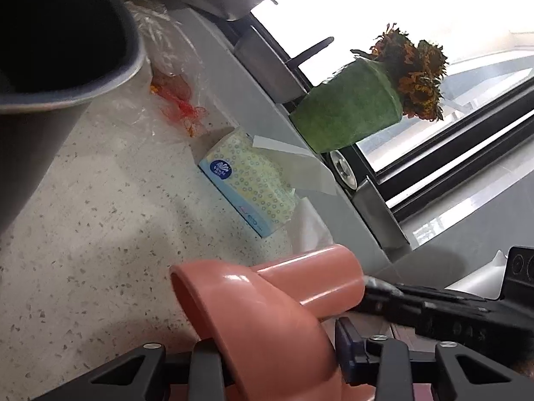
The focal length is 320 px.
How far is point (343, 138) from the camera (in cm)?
47.2
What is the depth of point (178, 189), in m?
0.30
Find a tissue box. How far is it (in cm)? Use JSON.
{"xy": [248, 178], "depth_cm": 37.0}
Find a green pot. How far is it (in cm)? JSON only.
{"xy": [358, 102], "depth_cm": 42.8}
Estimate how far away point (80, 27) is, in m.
0.12
